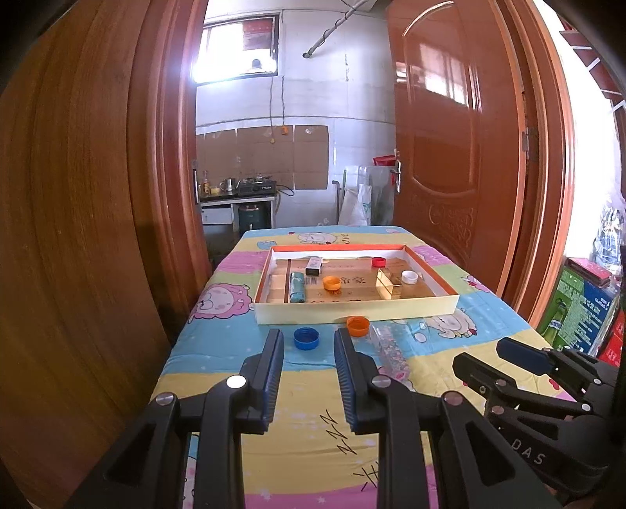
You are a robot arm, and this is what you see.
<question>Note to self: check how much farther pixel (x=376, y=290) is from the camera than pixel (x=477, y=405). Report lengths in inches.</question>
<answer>8.7 inches</answer>
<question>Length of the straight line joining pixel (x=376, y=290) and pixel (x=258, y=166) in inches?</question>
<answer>84.6 inches</answer>
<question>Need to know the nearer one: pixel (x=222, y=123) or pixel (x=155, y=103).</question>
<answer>Pixel (x=155, y=103)</answer>
